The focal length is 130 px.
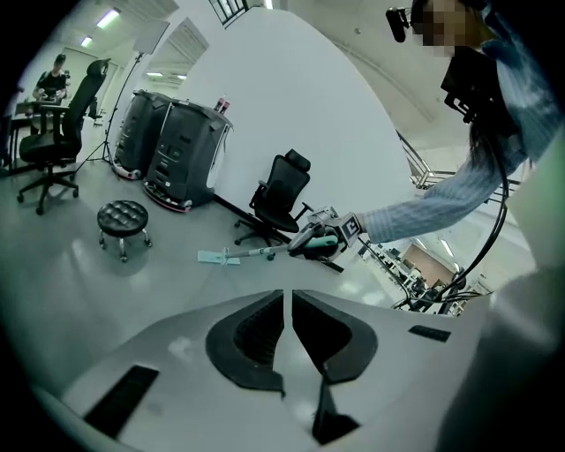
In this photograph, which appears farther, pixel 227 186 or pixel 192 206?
pixel 227 186

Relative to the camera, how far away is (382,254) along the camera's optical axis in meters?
5.68

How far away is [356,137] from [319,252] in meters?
1.91

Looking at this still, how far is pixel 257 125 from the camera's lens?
1.44m

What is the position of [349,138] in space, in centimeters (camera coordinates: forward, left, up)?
(147.8, -85.7, 116.2)

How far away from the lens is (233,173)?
5.480 feet

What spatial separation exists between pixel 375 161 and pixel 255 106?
1779mm

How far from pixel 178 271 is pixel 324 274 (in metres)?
1.74

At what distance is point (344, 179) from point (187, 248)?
1950 mm

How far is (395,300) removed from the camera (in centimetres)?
266.7

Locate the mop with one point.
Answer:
(221, 256)

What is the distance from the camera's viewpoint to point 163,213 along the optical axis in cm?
103.1

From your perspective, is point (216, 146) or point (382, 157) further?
point (382, 157)

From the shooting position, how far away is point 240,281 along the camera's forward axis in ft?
3.23

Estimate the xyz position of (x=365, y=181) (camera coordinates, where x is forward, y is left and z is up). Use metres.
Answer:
(1.678, -1.147, 0.631)

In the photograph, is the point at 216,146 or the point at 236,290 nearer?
the point at 236,290

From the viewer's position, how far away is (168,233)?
2.952 feet

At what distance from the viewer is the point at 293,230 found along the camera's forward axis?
136.2 centimetres
